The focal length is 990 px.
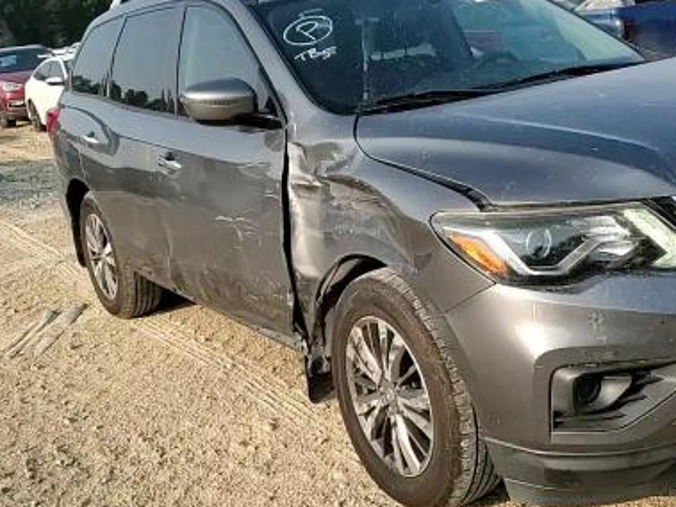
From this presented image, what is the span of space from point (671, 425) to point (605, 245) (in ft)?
1.66

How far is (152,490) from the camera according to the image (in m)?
3.72

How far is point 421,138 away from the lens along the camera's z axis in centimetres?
313

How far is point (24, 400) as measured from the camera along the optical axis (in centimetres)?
482

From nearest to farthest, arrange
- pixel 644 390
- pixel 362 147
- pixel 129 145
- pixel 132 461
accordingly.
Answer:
1. pixel 644 390
2. pixel 362 147
3. pixel 132 461
4. pixel 129 145

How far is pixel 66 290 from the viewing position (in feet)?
22.4

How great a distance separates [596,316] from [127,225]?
3.16 m

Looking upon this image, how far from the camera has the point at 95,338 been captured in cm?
567

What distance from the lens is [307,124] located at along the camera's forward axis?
3525 mm

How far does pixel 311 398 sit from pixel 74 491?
95 centimetres

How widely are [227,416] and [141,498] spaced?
67 centimetres

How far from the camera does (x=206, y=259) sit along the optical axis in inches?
169

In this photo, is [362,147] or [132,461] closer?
[362,147]

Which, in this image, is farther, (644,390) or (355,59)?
(355,59)

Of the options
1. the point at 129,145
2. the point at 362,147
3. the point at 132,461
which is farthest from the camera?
the point at 129,145

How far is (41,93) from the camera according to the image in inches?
686

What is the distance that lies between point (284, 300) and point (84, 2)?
53.8 meters

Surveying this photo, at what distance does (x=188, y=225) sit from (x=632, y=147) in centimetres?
220

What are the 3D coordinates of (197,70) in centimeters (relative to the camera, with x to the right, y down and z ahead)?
(-61, -79, 435)

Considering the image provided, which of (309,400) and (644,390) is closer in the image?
(644,390)

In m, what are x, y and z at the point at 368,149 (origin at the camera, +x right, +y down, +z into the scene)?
(0.10, -0.34, 3.25)

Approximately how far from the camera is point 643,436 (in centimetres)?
257

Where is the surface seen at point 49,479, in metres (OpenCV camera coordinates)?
(-1.11, 0.87, 3.94)
